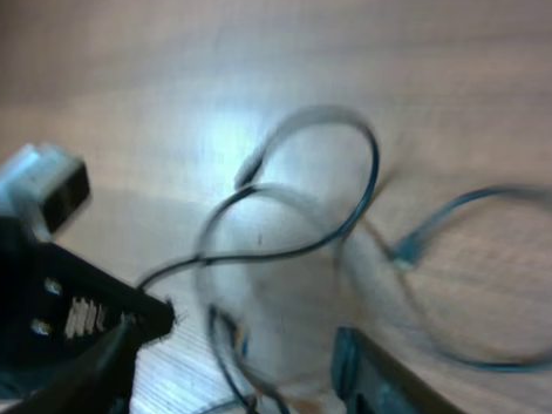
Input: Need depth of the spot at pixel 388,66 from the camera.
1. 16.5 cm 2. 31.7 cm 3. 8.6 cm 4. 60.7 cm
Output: 2.
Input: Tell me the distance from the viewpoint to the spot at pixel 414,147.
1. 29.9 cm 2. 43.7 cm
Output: 1.
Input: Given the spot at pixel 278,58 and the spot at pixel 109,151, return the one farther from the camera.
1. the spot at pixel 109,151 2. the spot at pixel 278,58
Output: 1.
